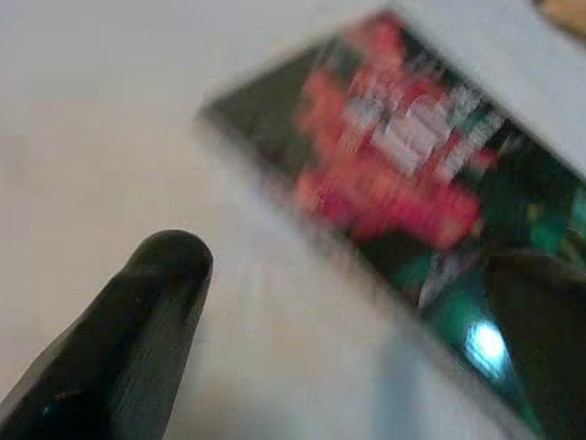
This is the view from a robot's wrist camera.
Q: What's the z-distance of point (140,277) from the camera in cm?
A: about 7.7 cm
Q: From the camera, how far is point (372,303) in cm?
A: about 16.6 cm
Q: Please tell me the depth of the cover at (415,169) as seen from the camera. In cm, please.
A: about 20.0 cm
Q: Point (211,144) is how far from the camera in cm?
A: about 18.5 cm
Q: Which is the more faraway one, point (443,48) or point (329,397)?
A: point (443,48)
Q: Find the distance between point (318,268) and the camera. In cm, please.
A: about 16.8 cm
Q: How far is point (140,277) away from the cover at (415,169) in cm?
A: about 15.1 cm
